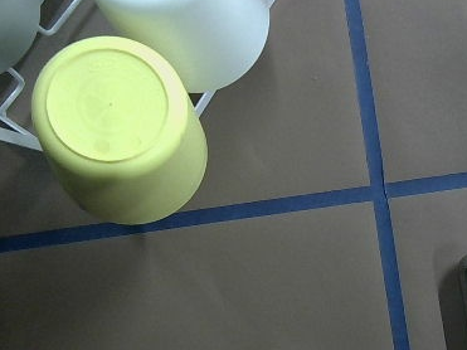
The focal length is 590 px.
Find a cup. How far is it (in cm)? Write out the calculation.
Pixel: (115, 118)
Endpoints: (50, 164), (187, 95)
Apparent size = √((187 − 50)² + (164 − 95)²) = 153 px
Real size ≈ 5.8 cm
Distance = focal length × real size ÷ apparent size = 590 × 5.8 ÷ 153 = 22.4 cm
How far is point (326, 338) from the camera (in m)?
0.37
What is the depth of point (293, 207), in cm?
37.5
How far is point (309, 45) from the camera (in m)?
0.38
